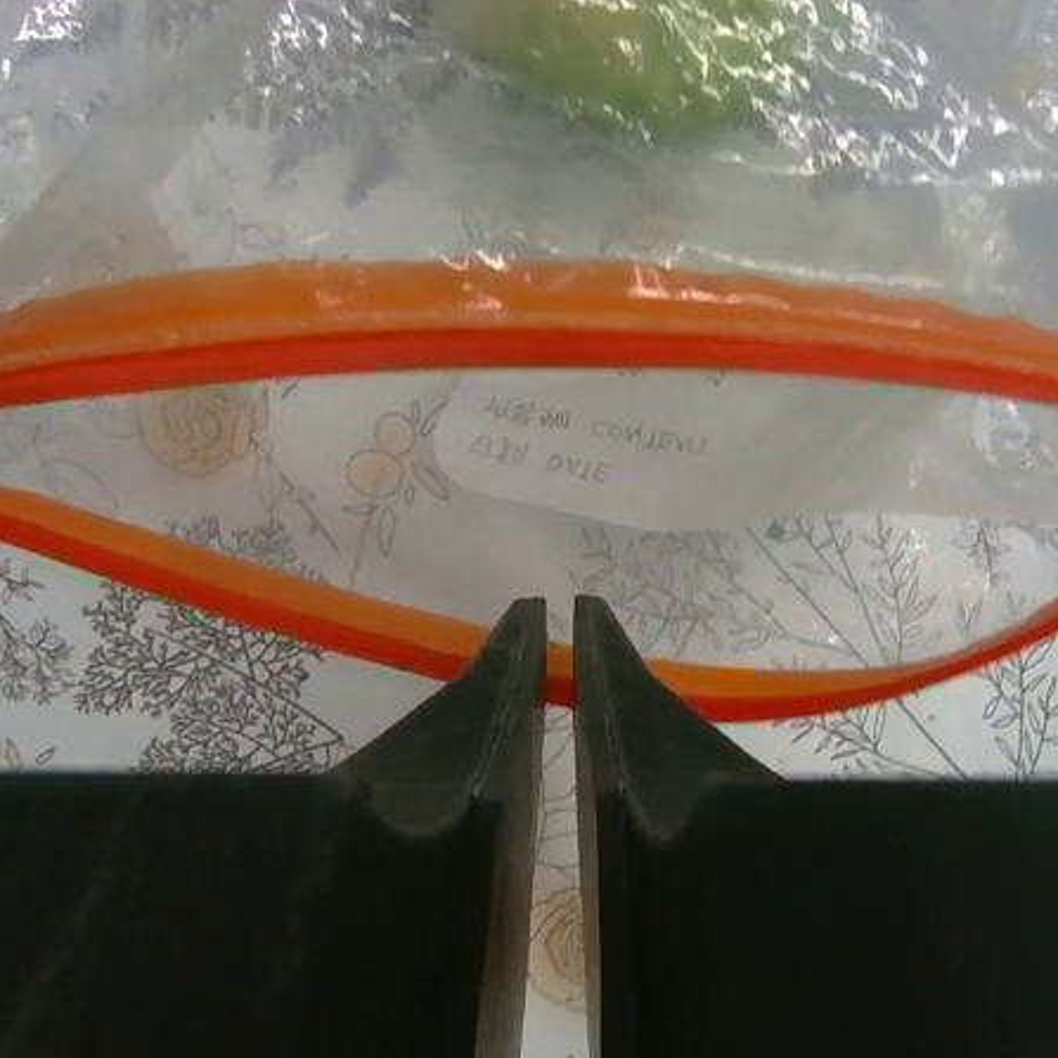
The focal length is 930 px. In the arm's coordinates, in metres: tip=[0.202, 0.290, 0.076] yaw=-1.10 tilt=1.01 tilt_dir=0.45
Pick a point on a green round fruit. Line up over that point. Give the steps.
Green round fruit: at (652, 27)
Where the gripper would land: (550, 622)
Error right in the image ≈ 0.022 m
Error up in the image ≈ 0.135 m
Image right, in the arm's axes = (cos(yaw), sin(yaw)) = (cos(-1.10), sin(-1.10)) = (0.454, -0.891)
Image up, in the arm's axes = (-sin(yaw), cos(yaw)) = (0.891, 0.454)
Move = error right · image right + error up · image up = 0.022 · (0.454, -0.891) + 0.135 · (0.891, 0.454) = (0.130, 0.042) m
Target = tip + move = (0.202, 0.290) + (0.130, 0.042) = (0.332, 0.332) m
Distance to move = √(0.130² + 0.042²) = 0.137 m
Lined up already (within 0.02 m)? 0.137 ≥ 0.02, so no
